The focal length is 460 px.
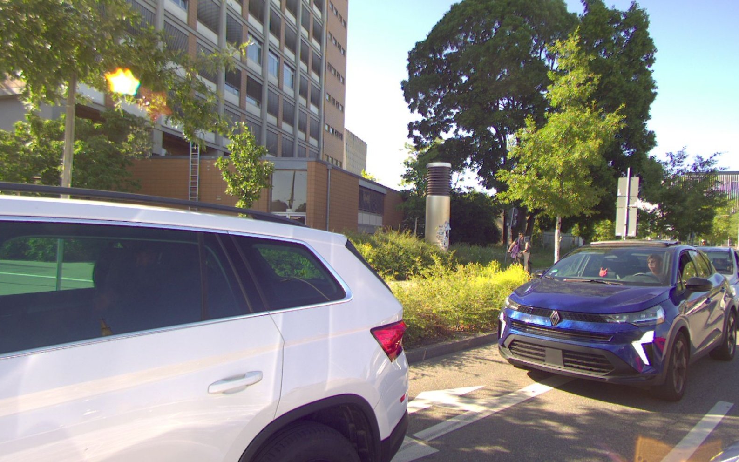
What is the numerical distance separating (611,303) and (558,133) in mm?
8015

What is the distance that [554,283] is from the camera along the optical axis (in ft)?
17.7

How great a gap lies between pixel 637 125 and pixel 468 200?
1620 cm

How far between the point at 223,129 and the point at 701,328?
567cm

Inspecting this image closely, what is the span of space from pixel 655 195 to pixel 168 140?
92.1 ft

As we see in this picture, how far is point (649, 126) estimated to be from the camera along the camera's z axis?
29750mm

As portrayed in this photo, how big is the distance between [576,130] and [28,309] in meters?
11.6

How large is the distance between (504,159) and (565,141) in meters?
20.5

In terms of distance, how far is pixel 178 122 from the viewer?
4.46 m

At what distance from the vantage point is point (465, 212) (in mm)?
41170

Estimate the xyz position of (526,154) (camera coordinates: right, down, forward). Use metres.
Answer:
(3.88, -1.82, 11.80)

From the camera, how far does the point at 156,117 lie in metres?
4.64

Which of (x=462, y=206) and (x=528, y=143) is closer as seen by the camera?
(x=528, y=143)

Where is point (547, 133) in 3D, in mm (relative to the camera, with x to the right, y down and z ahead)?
(4190, -2204, 11302)

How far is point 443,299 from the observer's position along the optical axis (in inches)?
305

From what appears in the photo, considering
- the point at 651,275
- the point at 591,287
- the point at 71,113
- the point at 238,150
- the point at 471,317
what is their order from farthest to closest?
the point at 238,150 > the point at 471,317 > the point at 651,275 > the point at 591,287 > the point at 71,113

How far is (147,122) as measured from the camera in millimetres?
4686

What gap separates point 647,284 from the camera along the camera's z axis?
5061 mm

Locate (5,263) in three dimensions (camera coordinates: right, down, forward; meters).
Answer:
(-1.10, 0.09, 1.32)

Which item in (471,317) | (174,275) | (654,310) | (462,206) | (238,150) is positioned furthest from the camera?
(462,206)

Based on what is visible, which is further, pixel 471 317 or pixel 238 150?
pixel 238 150

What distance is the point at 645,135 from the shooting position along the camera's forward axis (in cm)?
2999

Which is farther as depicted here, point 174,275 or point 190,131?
point 190,131
